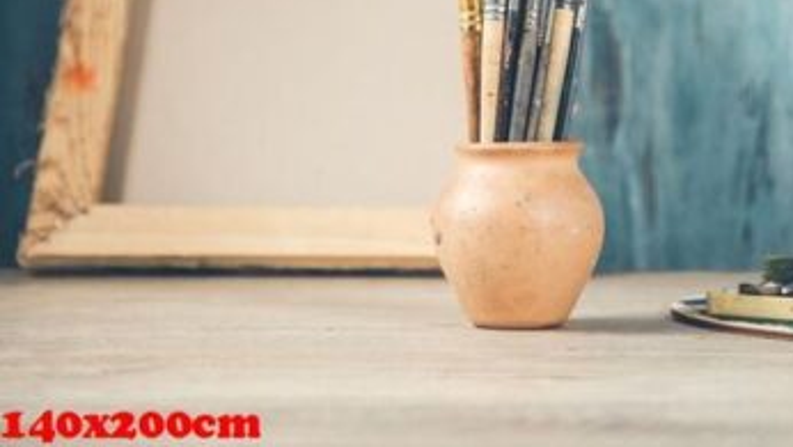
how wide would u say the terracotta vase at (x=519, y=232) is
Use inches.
about 3.4 in
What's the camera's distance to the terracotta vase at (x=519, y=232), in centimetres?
about 148.0 cm
